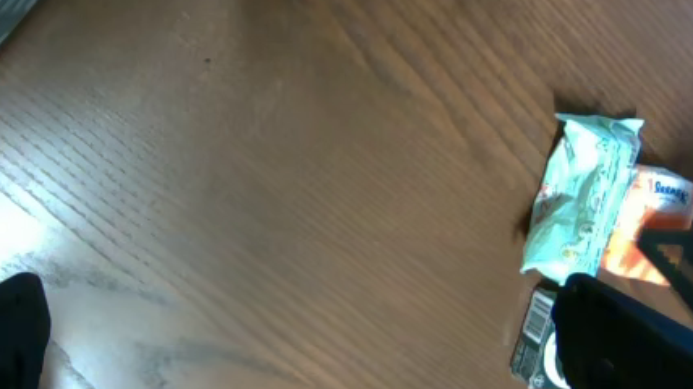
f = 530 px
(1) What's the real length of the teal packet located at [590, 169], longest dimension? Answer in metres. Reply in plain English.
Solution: Taking its longest dimension, the teal packet located at [590, 169] measures about 0.11 meters.
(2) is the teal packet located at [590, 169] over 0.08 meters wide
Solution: no
